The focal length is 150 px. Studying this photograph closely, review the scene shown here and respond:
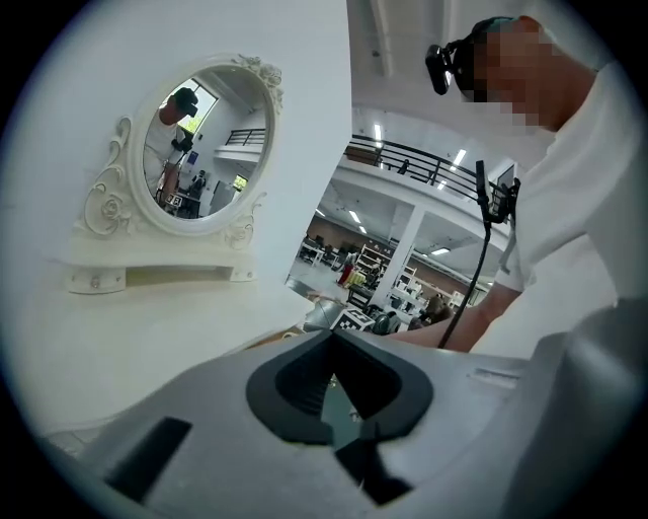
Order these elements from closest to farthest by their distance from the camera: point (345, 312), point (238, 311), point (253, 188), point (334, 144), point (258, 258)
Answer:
1. point (345, 312)
2. point (238, 311)
3. point (253, 188)
4. point (258, 258)
5. point (334, 144)

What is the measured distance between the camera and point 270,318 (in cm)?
53.4

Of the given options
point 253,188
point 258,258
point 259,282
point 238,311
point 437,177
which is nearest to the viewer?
point 238,311

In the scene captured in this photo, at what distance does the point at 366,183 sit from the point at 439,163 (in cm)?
184.2

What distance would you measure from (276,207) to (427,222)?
3502 millimetres

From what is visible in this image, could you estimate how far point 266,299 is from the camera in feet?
2.107

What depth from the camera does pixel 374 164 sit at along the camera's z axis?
130.84 inches

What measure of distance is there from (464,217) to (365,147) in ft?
9.363

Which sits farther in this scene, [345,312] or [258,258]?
[258,258]

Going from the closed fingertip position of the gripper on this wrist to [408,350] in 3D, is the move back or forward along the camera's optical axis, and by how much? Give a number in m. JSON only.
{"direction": "back", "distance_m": 0.039}

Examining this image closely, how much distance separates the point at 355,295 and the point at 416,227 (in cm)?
206.2

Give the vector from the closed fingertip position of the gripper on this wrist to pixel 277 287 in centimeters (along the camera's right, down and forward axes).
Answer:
(-27.5, 10.5, 69.9)

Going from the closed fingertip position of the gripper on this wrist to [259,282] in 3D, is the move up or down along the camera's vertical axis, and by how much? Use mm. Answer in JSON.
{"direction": "down", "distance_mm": 70}

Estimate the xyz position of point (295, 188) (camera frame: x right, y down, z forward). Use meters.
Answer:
(-0.200, -0.450, 0.912)

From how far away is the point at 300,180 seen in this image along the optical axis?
3.028 feet

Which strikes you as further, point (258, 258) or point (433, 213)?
point (433, 213)

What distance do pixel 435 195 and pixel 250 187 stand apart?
324.8 centimetres

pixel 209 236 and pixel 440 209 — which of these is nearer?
pixel 209 236

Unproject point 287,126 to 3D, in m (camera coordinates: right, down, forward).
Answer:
(-0.192, -0.644, 0.594)

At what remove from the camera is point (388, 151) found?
10.400 feet

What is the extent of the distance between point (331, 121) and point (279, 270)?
119.6 cm

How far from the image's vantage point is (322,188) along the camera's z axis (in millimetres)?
1245

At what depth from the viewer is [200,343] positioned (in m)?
0.285

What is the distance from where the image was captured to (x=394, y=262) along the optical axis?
2803 mm

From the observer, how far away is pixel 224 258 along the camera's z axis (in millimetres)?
560

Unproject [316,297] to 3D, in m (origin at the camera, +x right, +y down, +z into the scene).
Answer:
(-0.084, 0.320, 1.229)

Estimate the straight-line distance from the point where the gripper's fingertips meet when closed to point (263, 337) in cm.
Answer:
43.6
